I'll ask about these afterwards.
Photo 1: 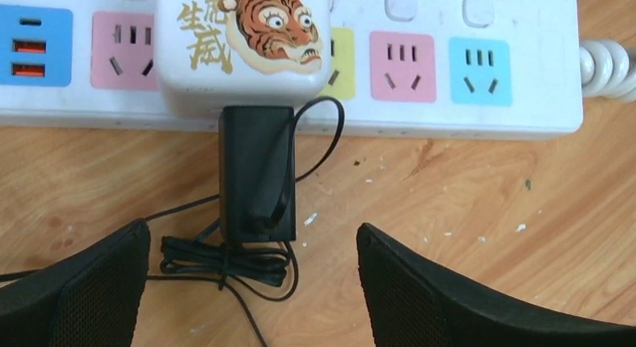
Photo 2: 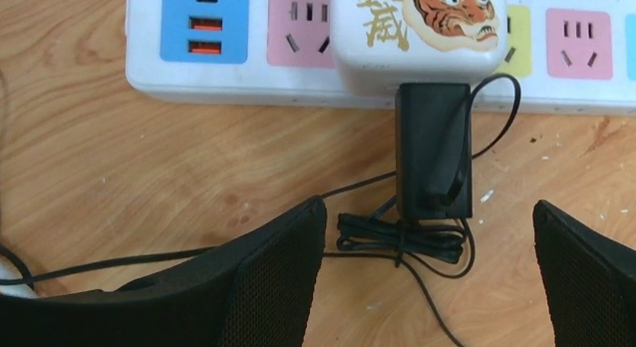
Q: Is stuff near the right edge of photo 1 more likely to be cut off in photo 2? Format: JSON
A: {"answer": "yes"}
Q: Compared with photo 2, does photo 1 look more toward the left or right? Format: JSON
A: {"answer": "right"}
